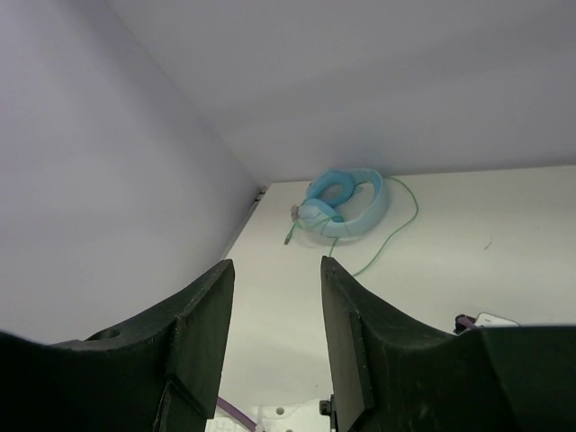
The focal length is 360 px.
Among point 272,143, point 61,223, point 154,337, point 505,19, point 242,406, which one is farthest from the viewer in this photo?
point 272,143

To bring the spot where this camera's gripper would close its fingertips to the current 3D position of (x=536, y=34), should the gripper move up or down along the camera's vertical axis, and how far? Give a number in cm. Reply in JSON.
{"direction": "up", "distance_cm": 28.2}

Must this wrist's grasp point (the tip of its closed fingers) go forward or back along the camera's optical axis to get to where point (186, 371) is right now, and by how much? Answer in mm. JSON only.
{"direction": "back", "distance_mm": 70}

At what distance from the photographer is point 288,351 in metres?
0.69

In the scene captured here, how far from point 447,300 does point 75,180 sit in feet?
2.56

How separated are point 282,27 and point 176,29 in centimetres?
27.3

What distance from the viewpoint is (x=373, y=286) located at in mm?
679

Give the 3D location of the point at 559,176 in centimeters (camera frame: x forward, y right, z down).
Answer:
(62.2, 47.7, -7.4)

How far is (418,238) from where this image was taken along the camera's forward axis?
2.284 feet

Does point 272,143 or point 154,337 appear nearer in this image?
point 154,337

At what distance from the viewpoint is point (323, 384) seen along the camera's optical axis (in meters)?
0.60

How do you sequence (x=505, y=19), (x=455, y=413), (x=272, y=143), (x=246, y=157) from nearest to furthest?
(x=455, y=413) < (x=505, y=19) < (x=272, y=143) < (x=246, y=157)

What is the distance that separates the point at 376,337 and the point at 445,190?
2.431ft

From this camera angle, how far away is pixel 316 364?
25.09 inches

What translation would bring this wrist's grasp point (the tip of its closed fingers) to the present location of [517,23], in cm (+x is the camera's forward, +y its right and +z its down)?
(35.2, 32.9, -29.7)

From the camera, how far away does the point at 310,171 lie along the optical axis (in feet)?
3.25

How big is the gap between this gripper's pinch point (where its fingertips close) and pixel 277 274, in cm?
69.9

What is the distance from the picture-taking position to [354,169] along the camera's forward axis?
2.785 feet

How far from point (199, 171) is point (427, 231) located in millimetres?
628

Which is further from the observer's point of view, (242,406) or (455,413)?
(242,406)

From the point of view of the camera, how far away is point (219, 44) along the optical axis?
0.77 meters

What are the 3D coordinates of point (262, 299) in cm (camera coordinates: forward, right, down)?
(81.3, -6.2, 18.4)

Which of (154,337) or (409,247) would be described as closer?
(154,337)

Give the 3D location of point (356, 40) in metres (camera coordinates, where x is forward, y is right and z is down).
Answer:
(0.627, 0.119, -0.317)

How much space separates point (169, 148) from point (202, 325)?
36.04 inches

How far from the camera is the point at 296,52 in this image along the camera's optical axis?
70.2 cm

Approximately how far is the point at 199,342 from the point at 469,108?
686 millimetres
